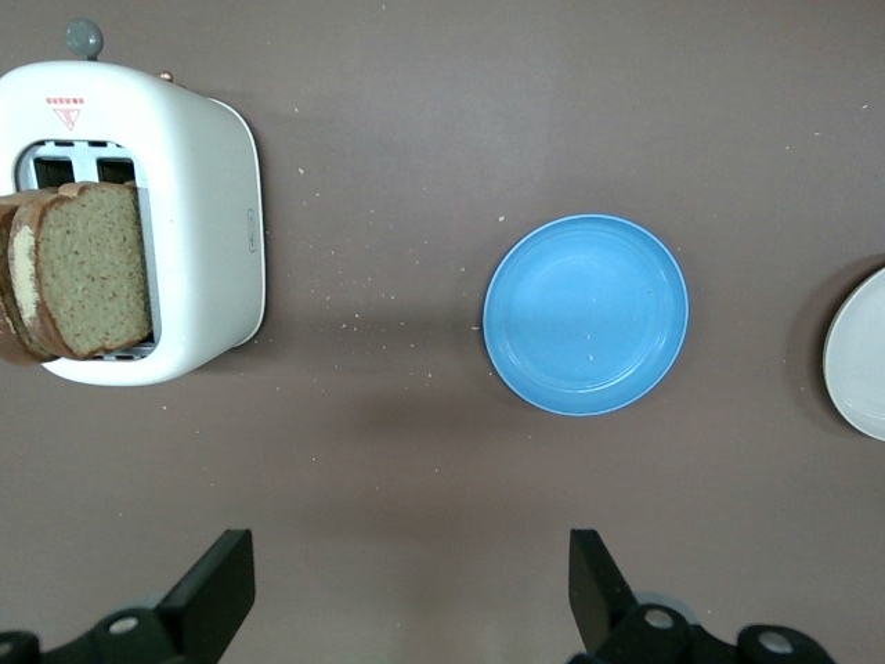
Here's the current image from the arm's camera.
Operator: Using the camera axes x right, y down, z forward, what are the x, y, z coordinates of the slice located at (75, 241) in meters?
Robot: [-0.225, -0.058, 0.321]
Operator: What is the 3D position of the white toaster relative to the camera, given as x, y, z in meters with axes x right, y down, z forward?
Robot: [-0.241, -0.142, 0.347]
